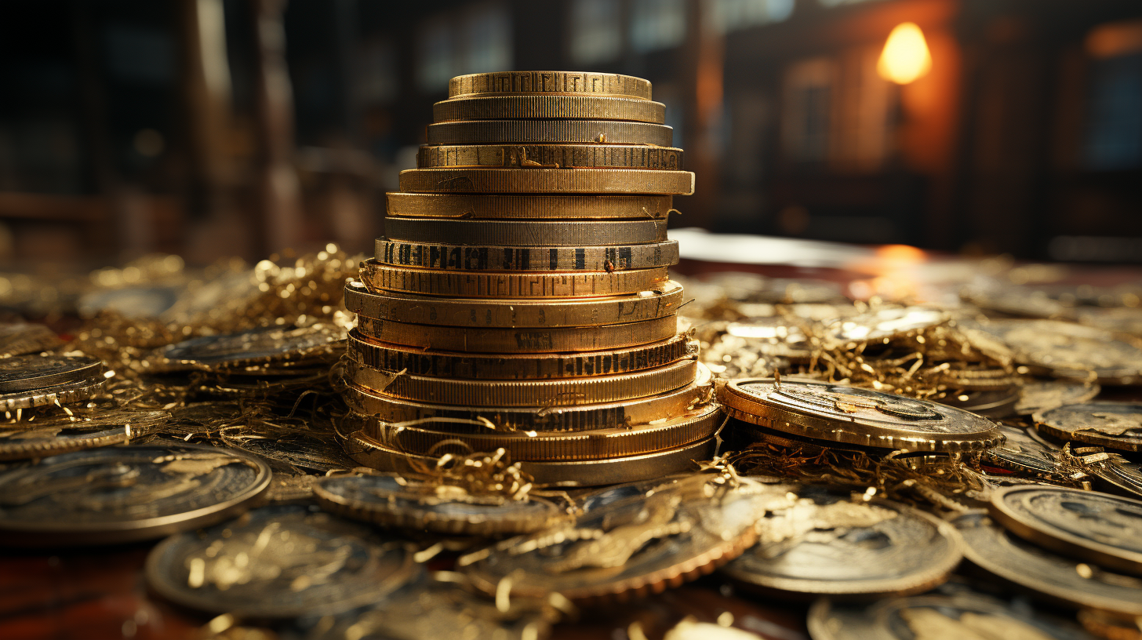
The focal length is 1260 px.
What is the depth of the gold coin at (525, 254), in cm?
14.6
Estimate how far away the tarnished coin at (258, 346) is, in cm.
17.5
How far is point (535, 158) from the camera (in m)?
0.148
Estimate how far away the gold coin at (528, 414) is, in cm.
14.6
